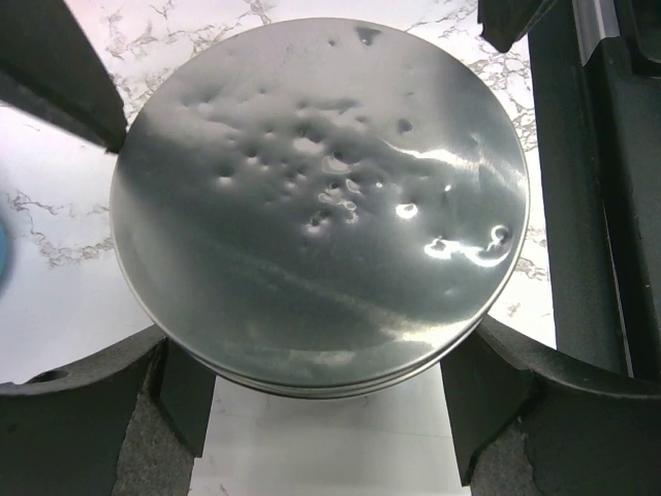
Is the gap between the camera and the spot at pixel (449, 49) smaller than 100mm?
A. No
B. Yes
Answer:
A
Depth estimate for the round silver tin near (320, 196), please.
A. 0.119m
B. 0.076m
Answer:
B
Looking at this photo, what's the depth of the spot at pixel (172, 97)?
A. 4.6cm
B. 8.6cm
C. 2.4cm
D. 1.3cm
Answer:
B
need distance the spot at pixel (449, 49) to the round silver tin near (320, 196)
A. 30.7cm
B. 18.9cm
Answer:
B
